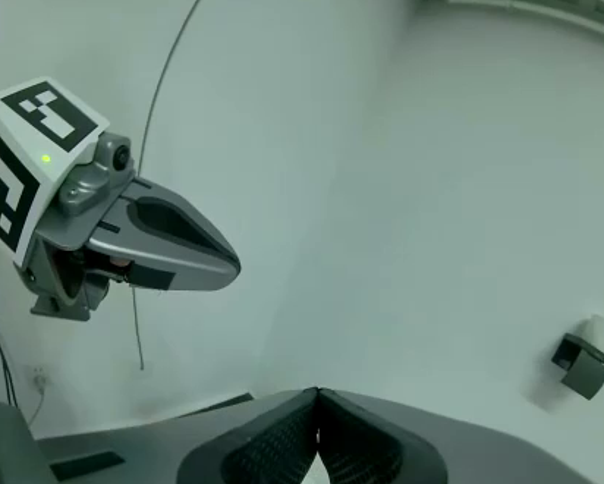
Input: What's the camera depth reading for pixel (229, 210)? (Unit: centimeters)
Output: 68.5
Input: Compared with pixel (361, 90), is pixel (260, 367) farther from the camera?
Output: yep
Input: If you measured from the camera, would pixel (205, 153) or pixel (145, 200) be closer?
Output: pixel (145, 200)
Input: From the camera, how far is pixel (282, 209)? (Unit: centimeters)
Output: 83.0
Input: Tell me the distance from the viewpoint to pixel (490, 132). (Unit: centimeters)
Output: 61.1
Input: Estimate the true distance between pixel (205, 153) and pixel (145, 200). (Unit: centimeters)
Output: 49.0
